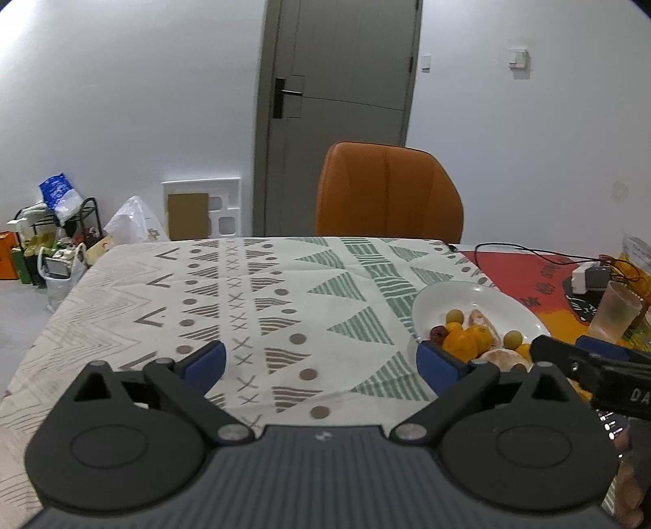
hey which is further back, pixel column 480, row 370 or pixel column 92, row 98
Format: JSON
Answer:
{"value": "pixel column 92, row 98"}
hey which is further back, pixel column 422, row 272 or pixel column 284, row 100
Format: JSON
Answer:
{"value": "pixel column 284, row 100"}
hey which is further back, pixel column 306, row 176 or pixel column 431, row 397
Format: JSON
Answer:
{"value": "pixel column 306, row 176"}
